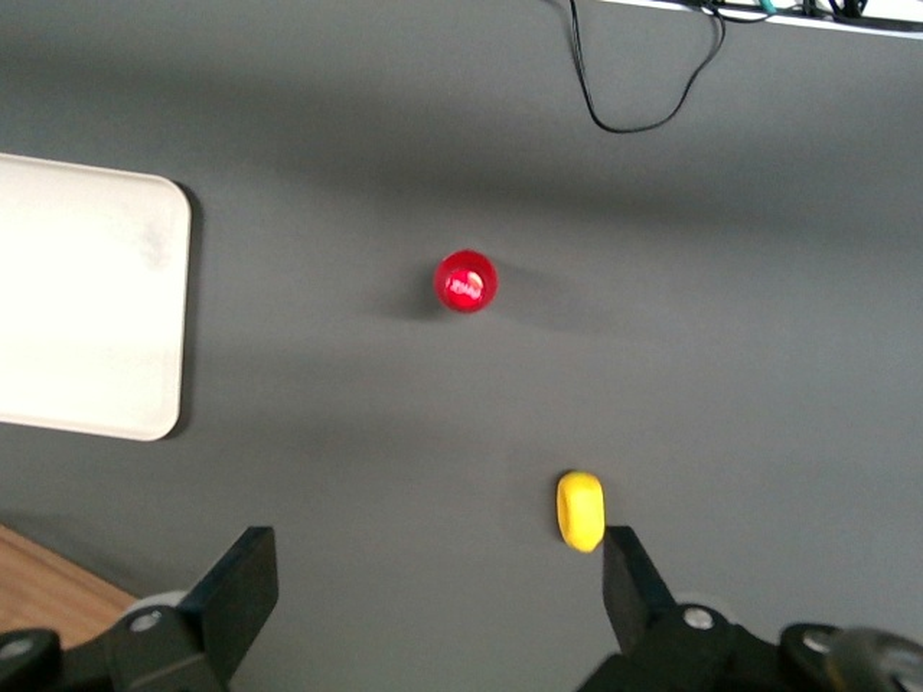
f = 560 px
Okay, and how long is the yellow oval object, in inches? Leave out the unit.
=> 3
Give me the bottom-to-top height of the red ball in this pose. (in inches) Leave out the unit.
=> 7
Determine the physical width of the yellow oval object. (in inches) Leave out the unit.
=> 2
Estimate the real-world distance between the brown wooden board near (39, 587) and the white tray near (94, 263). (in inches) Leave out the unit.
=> 13
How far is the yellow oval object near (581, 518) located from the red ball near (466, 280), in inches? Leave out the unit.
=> 12
